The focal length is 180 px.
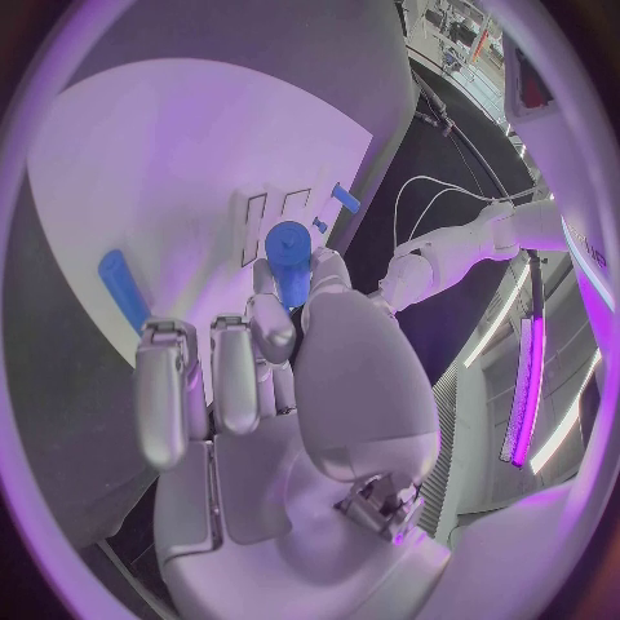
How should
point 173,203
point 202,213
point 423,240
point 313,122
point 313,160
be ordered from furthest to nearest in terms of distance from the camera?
1. point 423,240
2. point 313,160
3. point 313,122
4. point 202,213
5. point 173,203

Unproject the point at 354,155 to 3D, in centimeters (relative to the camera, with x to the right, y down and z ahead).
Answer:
(8.1, -19.5, 23.1)

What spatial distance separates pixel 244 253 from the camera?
14.2 cm

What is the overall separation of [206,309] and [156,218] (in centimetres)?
9.2

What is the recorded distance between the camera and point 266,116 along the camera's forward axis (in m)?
0.088

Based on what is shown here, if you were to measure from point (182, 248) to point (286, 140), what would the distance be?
0.334 ft

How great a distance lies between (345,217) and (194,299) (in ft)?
1.376

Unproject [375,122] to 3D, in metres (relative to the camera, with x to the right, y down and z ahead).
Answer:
(0.119, -0.250, 0.214)

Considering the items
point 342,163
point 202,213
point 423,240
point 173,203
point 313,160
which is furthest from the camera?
point 423,240

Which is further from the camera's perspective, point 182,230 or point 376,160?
point 376,160

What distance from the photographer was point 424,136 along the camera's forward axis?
1.440 feet

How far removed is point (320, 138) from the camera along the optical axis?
0.146 m

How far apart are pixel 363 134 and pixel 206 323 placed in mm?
304

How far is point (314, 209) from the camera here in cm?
22.7

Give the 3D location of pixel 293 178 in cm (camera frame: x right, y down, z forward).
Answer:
(-1.0, -10.2, 15.4)

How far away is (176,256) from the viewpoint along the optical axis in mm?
94

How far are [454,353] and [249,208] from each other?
54.50 inches

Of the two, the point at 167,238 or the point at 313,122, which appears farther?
the point at 313,122

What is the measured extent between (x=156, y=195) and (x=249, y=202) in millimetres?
62

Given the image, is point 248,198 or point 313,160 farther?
point 313,160

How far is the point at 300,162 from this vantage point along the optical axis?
0.145 m

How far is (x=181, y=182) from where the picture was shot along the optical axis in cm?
7.1

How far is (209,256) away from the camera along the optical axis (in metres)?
0.122
